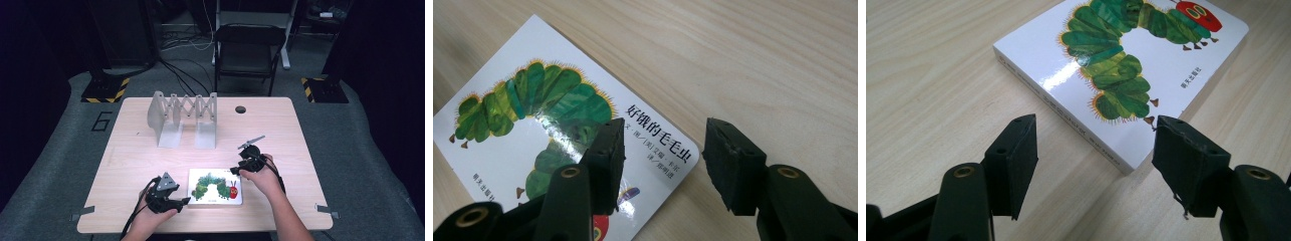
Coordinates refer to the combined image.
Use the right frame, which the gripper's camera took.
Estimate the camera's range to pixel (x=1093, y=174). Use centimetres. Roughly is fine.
About 14 centimetres

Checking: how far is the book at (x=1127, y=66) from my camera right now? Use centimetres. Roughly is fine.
About 16 centimetres

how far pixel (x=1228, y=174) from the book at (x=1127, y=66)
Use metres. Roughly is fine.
About 0.11 metres

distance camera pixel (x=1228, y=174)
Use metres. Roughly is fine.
About 0.07 metres

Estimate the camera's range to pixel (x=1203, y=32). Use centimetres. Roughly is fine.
About 18 centimetres

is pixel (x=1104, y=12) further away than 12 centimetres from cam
Yes

